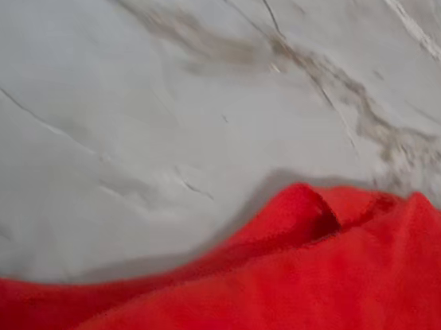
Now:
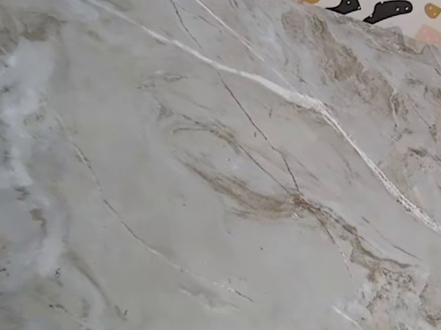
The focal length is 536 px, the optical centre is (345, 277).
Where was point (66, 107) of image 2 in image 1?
out of view
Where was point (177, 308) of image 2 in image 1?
[96, 214]
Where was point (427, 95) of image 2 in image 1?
out of view
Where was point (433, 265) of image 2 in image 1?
out of view
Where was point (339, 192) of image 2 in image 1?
[339, 33]
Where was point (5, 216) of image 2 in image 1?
out of view
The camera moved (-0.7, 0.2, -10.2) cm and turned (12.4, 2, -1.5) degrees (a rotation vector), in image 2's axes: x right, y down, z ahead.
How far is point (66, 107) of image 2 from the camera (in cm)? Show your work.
In image 1: out of view, so can't triangulate
Depth by eye ≈ 30.8 cm
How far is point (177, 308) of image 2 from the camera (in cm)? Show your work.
In image 1: (96, 214)
Lens distortion: small
Corrected for the turn = (96, 214) rotated by (-12.4, -2, 1.5) degrees = (74, 324)
Parallax in x = 74 − 177 = -103 px
Pixels from centre = 74 − 345 = -271 px
Depth = (focal length × move right − pixels from centre × move ahead) / parallax = (536 × (-0.7) − (-271) × (-10.2)) / (-103) = (-375.2 − 2764.2) / (-103) = -3139.4 / (-103) = 30.5 cm
